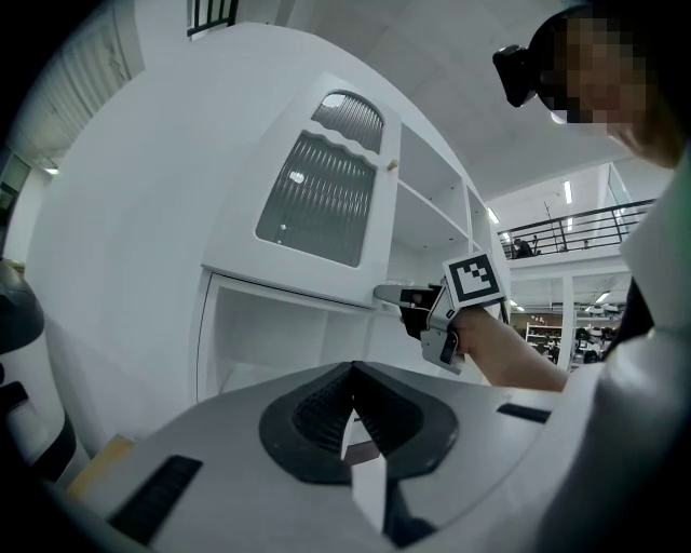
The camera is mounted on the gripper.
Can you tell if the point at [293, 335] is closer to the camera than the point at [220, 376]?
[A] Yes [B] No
B
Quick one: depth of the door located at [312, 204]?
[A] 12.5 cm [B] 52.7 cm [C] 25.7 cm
C
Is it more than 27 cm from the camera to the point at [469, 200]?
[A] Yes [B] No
A
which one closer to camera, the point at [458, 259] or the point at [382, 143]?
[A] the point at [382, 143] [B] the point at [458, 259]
B
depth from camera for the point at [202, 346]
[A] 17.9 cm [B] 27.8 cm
A
